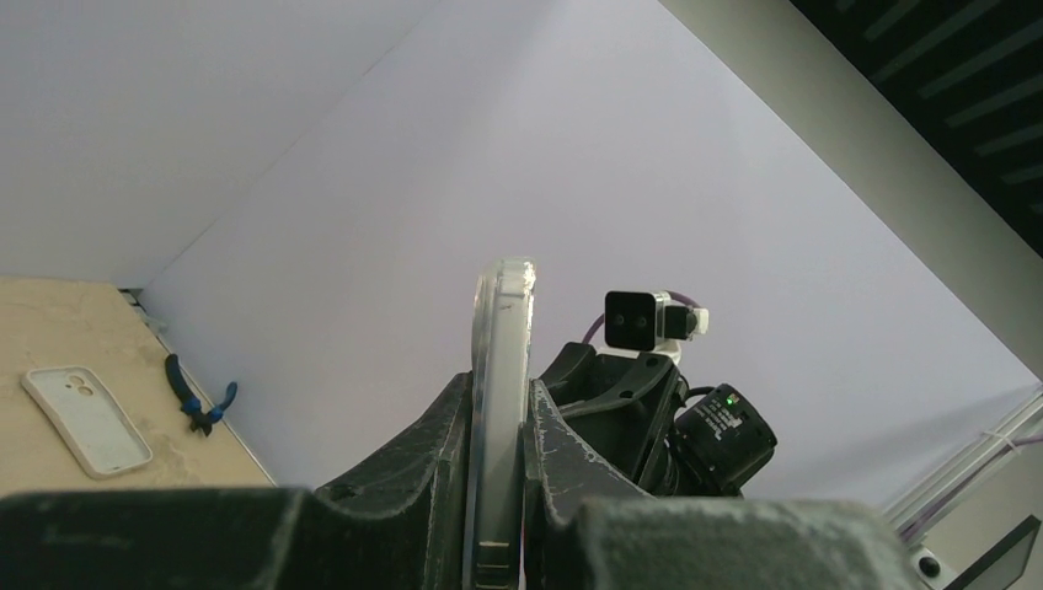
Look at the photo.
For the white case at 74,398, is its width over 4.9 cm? yes
